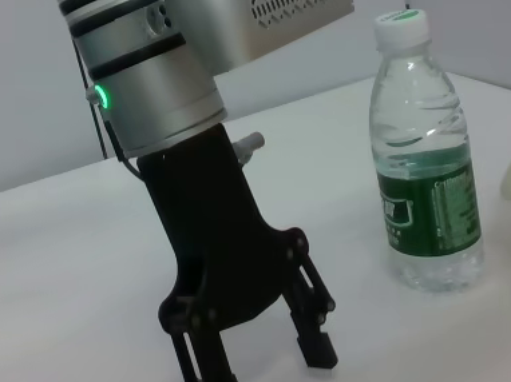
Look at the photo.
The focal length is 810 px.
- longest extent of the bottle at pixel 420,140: 181 mm
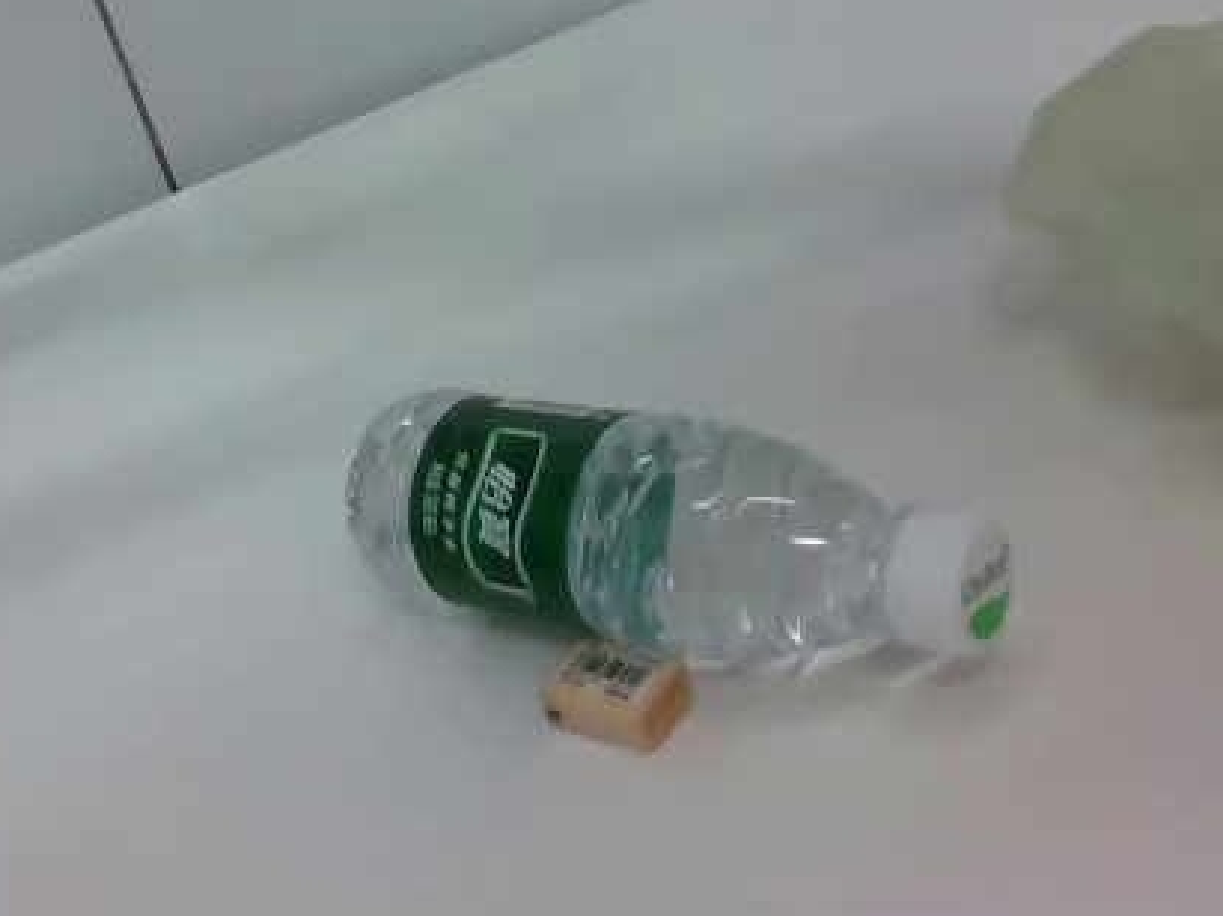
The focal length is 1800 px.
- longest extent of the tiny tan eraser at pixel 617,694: 33 mm
